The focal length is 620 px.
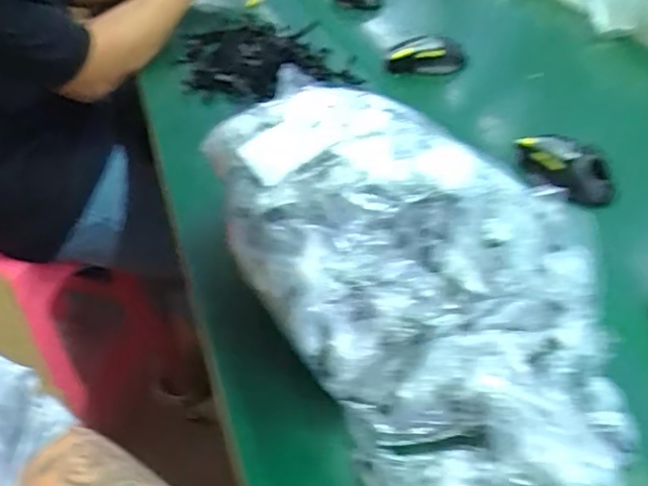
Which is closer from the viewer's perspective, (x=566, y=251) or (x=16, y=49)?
(x=566, y=251)

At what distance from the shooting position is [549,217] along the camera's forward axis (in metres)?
0.424

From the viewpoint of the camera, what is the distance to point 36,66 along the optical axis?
0.819m

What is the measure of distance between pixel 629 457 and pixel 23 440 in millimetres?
358

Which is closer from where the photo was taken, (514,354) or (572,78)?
(514,354)

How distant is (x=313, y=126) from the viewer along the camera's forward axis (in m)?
0.476

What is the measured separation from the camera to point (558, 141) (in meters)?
0.610

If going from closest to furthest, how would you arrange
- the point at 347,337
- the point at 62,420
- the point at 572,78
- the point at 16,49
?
the point at 62,420 → the point at 347,337 → the point at 16,49 → the point at 572,78

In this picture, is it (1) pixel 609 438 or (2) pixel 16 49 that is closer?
(1) pixel 609 438

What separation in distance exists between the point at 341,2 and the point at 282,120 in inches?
25.77

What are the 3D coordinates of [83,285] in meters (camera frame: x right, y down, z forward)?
(-0.541, 0.096, 1.391)

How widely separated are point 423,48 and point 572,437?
56.2cm

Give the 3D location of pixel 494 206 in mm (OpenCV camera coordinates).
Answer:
(121, -26, 440)

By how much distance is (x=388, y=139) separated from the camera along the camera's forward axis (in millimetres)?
442

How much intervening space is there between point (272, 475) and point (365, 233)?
179 millimetres

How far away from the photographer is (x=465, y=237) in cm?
43.7

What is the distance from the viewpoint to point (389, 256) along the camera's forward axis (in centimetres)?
42.5

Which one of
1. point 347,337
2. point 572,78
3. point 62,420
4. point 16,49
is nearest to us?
point 62,420

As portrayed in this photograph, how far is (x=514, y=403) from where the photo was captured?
1.252ft

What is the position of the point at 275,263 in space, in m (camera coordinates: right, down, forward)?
(-0.033, 0.014, 0.427)

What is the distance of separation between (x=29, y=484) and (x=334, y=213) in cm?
24.1

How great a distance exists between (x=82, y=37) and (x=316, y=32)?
31.7 cm

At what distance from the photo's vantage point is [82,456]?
0.351m
